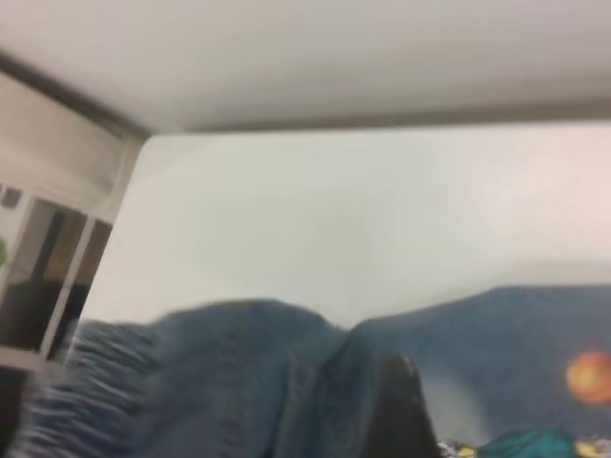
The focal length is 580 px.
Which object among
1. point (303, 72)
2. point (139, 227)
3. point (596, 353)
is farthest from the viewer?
point (139, 227)

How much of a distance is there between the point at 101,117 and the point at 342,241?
0.540 metres

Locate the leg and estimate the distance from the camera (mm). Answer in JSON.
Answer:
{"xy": [516, 354], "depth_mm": 355}

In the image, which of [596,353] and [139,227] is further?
[139,227]

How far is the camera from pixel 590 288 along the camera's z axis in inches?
13.26

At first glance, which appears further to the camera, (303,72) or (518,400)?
(303,72)

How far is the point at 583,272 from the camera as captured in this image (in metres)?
0.347

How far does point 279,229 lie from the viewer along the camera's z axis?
557 millimetres

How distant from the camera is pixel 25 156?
766 mm

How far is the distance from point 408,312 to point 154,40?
0.360 metres

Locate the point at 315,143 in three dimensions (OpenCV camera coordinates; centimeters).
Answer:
(1.4, -8.7, 55.8)

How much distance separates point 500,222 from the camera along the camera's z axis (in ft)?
1.296

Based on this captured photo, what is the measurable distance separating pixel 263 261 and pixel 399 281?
0.164 meters

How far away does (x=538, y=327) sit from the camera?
351 mm

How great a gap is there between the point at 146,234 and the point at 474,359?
48.9 centimetres

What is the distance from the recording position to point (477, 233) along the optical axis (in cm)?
40.5

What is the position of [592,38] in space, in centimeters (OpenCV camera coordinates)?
(18.4, -12.4, 36.9)

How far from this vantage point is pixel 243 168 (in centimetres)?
63.2
